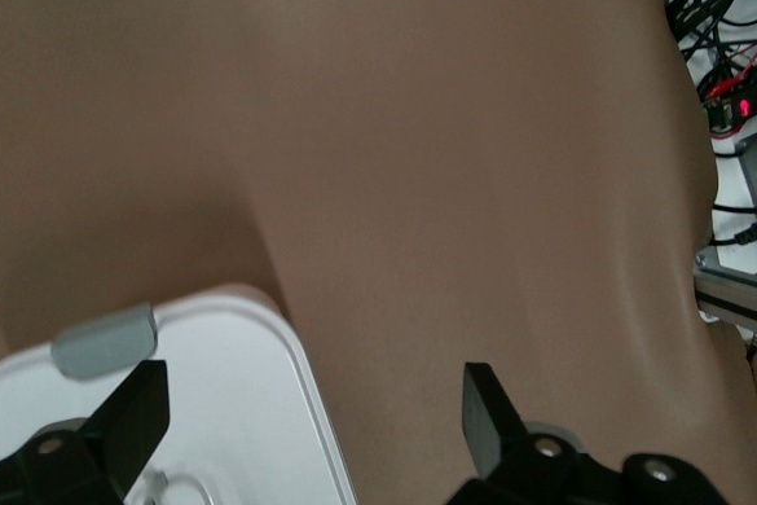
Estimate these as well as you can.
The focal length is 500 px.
Question: In the wrist-mounted camera's picture, how far above or below the tool's aim does the lid seen at (249, 439) appear?
1. up 4.5 in
2. down 4.5 in
Answer: 2. down 4.5 in

Question: Could you work out how far sideways the hand needs to shift to line up with the lid seen at (249, 439)?
1. left 2.2 in
2. right 2.2 in
Answer: 1. left 2.2 in

Question: How much does the wrist need to advance for the fingertips to be even with the lid seen at (249, 439)?
1. 1.4 in
2. 3.1 in
3. 6.5 in
Answer: 3. 6.5 in

